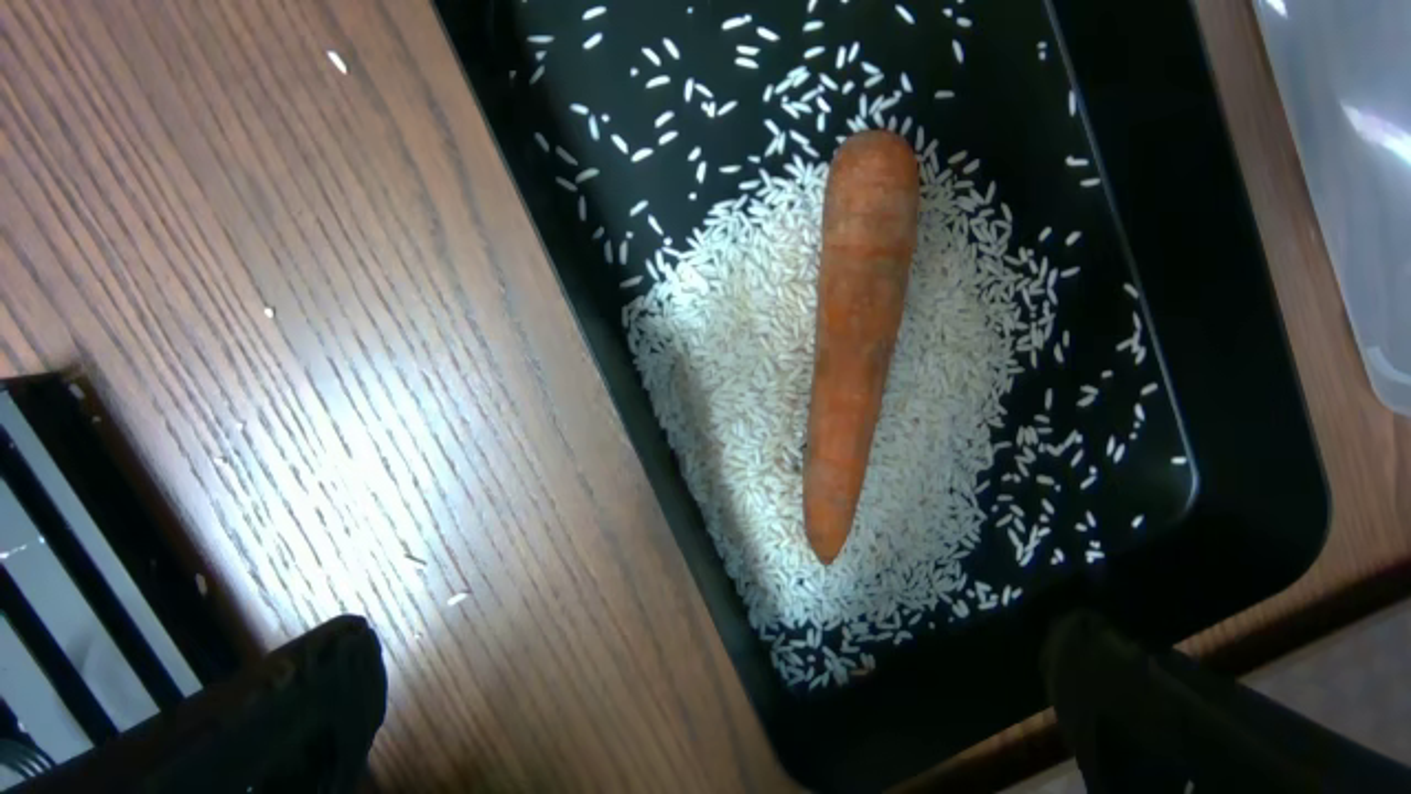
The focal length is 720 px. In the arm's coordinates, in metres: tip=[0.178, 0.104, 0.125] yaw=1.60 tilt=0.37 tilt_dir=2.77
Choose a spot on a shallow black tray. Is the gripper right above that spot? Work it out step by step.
Shallow black tray: at (1226, 543)
Where the gripper would land: (645, 461)
Offset right in the image ≈ 0.197 m
Offset up in the image ≈ -0.031 m
Image right, in the arm's axes = (cos(yaw), sin(yaw)) = (cos(1.60), sin(1.60)) = (-0.029, 1.000)
Image up, in the arm's axes = (-sin(yaw), cos(yaw)) = (-1.000, -0.029)
Move = offset right · image right + offset up · image up = 0.197 · (-0.029, 1.000) + (-0.031) · (-1.000, -0.029) = (0.025, 0.198) m
Goal = tip + move = (0.178, 0.104) + (0.025, 0.198) = (0.203, 0.302) m
Length of the move = √(0.025² + 0.198²) = 0.200 m
Lined up (within 0.02 m)? 0.200 ≥ 0.02, so no
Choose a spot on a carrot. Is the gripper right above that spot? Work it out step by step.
Carrot: at (874, 186)
Where the gripper would land: (645, 461)
Offset right in the image ≈ 0.062 m
Offset up in the image ≈ 0.081 m
Image right, in the arm's axes = (cos(yaw), sin(yaw)) = (cos(1.60), sin(1.60)) = (-0.029, 1.000)
Image up, in the arm's axes = (-sin(yaw), cos(yaw)) = (-1.000, -0.029)
Move = offset right · image right + offset up · image up = 0.062 · (-0.029, 1.000) + 0.081 · (-1.000, -0.029) = (-0.083, 0.060) m
Goal = tip + move = (0.178, 0.104) + (-0.083, 0.060) = (0.095, 0.164) m
Length of the move = √((-0.083)² + 0.060²) = 0.102 m
Lined up (within 0.02 m)? 0.102 ≥ 0.02, so no
